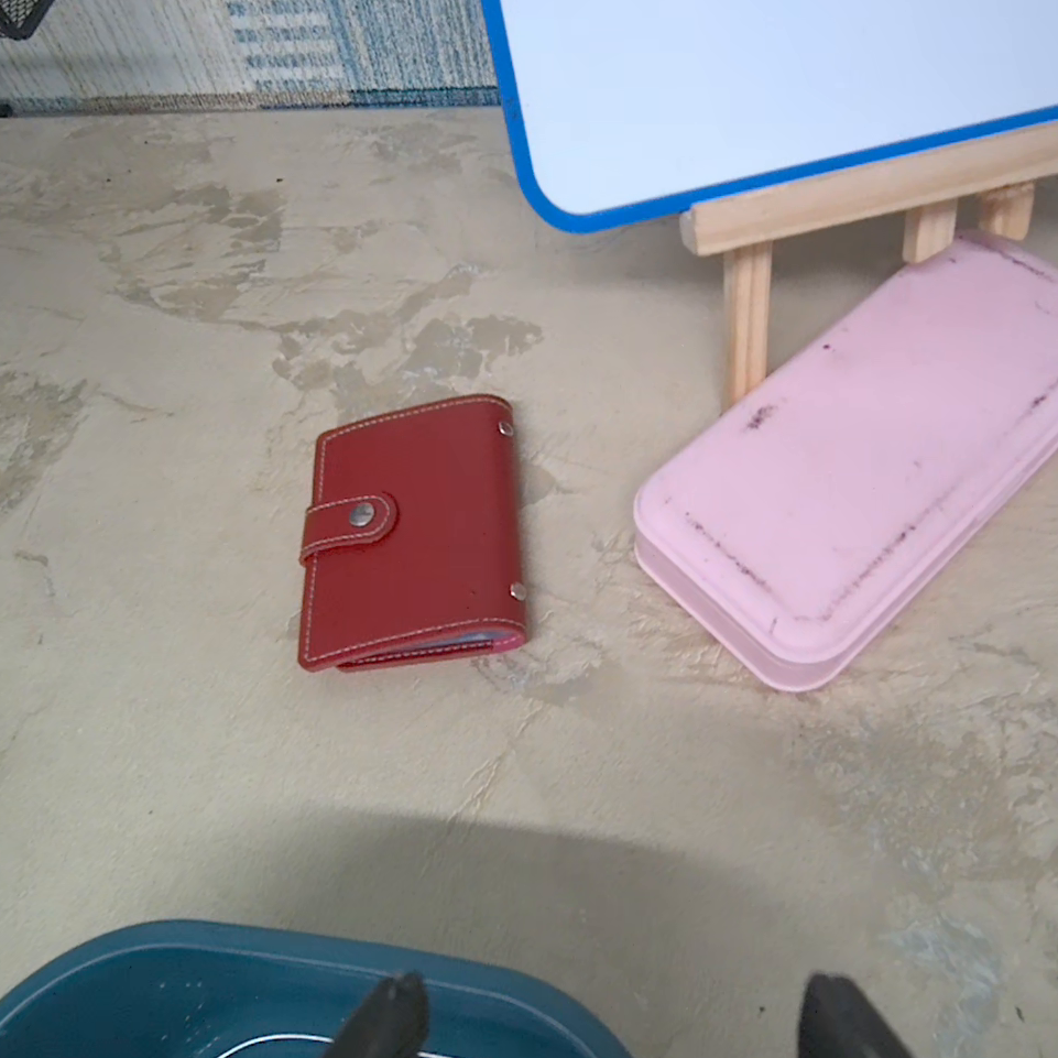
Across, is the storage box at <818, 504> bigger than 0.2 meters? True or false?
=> false
